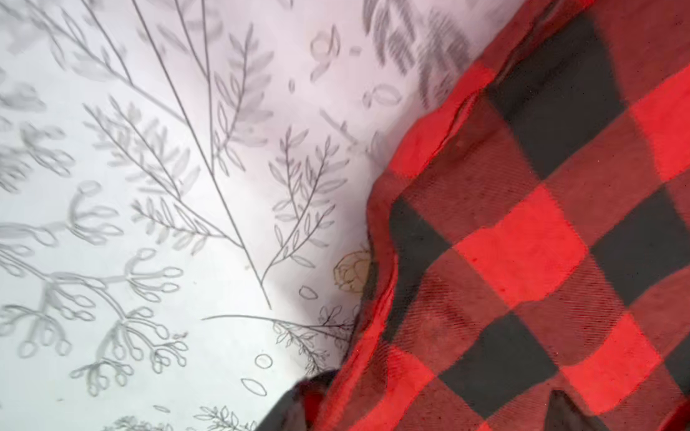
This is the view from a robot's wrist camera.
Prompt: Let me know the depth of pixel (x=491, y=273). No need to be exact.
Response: 15 cm.

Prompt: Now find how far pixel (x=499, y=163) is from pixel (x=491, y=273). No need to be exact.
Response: 4 cm.

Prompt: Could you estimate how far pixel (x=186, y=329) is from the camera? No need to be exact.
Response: 16 cm.

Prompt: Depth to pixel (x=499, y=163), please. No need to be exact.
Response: 13 cm.

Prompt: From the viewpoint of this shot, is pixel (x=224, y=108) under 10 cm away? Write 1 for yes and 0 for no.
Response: 0

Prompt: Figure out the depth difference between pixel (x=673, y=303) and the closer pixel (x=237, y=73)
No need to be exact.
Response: 3 cm.

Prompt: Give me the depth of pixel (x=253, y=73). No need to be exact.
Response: 12 cm.

